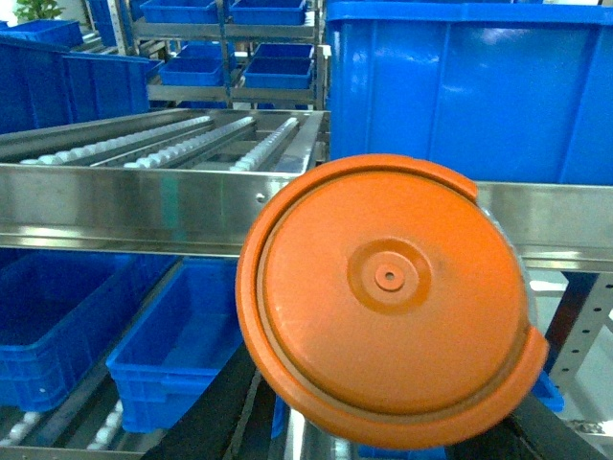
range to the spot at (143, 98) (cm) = 116
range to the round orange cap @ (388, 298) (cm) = 6
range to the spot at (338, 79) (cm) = 37
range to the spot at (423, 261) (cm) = 6
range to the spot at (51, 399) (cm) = 76
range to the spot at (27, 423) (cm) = 74
